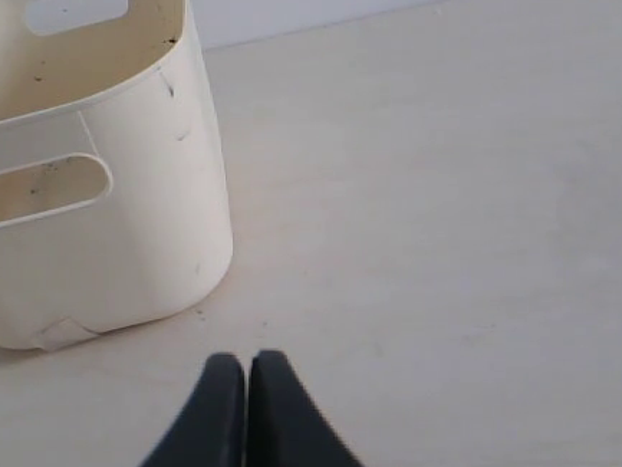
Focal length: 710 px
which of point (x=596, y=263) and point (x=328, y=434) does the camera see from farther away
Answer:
point (x=596, y=263)
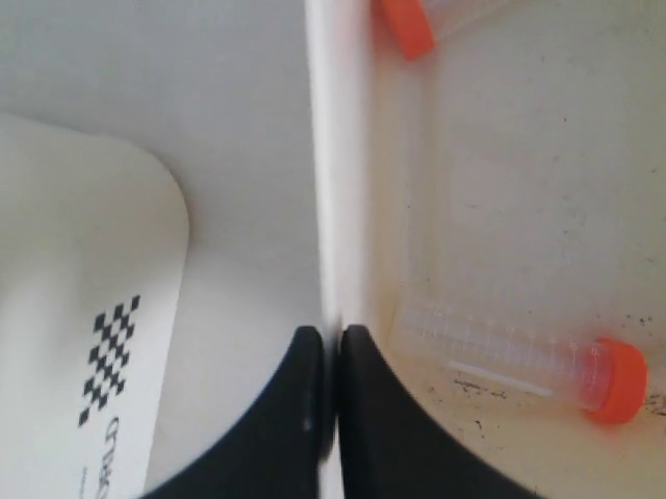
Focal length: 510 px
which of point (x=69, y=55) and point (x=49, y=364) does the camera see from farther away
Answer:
point (x=69, y=55)
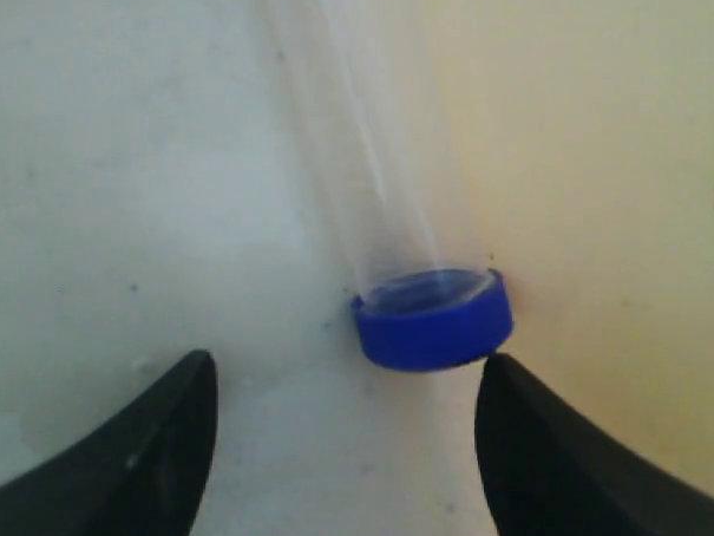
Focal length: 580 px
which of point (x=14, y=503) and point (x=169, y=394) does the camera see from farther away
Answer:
point (x=169, y=394)
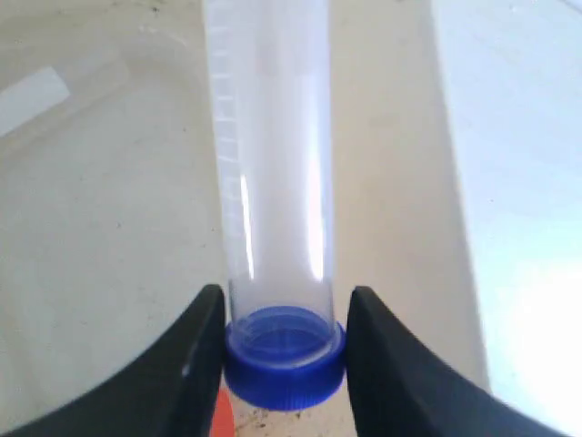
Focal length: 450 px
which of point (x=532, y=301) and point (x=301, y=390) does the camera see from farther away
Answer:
point (x=532, y=301)
